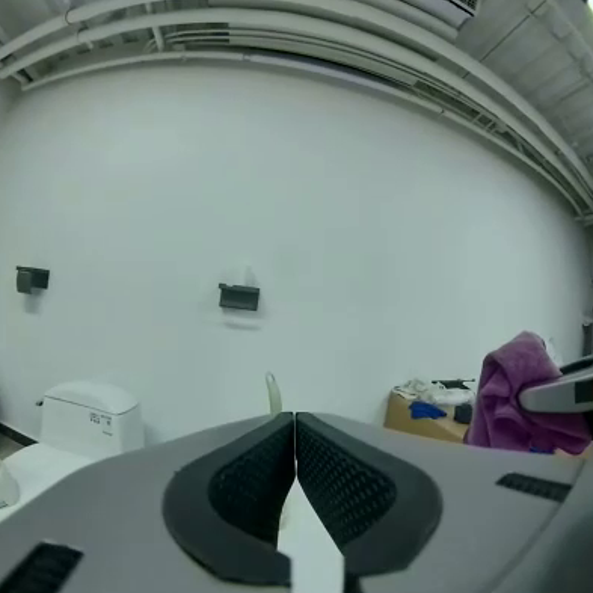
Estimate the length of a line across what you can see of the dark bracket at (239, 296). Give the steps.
Actual size ≈ 15.1 cm
Endpoints: (221, 295), (259, 299)
Size in the image = √((259 - 221)² + (299 - 295)²) = 38 px
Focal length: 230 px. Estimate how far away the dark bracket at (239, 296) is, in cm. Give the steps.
Depth = focal length × actual size / size in the image = 230 × 15.1 / 38 = 91.4 cm
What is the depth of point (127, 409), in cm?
62.8
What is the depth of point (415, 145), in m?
1.072
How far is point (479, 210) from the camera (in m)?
1.135
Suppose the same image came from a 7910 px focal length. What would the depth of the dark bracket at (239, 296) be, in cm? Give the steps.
Depth = focal length × actual size / size in the image = 7910 × 15.1 / 38 = 3143.2 cm
